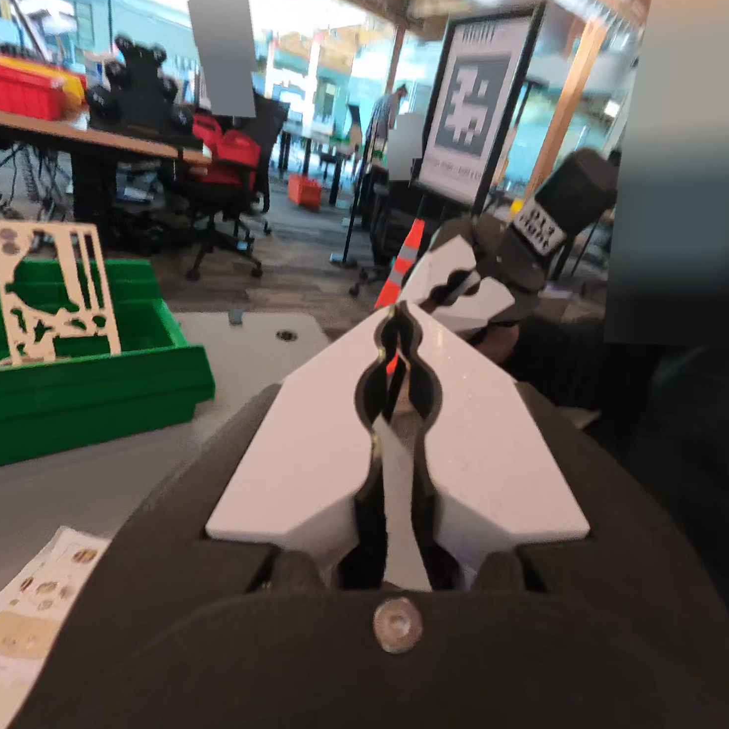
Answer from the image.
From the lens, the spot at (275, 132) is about 2.29 m away.
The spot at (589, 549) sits 0.06 m from the camera.
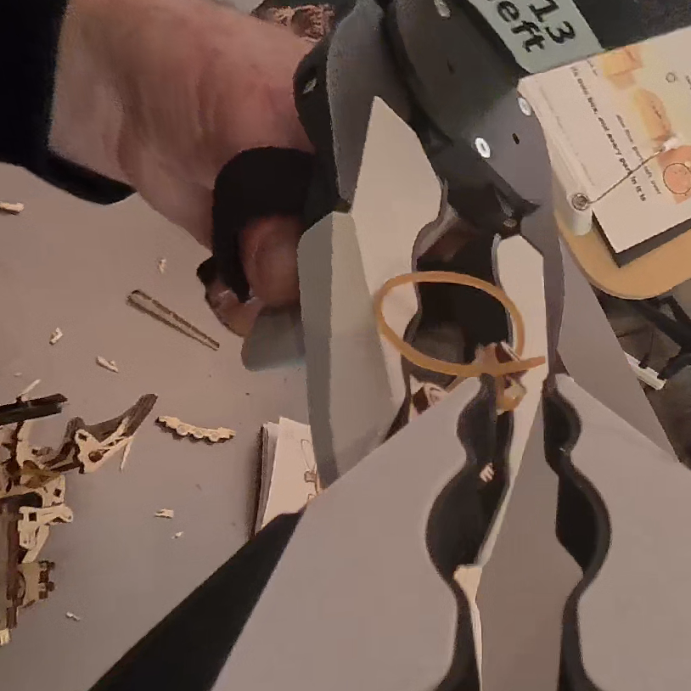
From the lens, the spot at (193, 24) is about 0.24 m away.
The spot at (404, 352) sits 0.15 m from the camera.
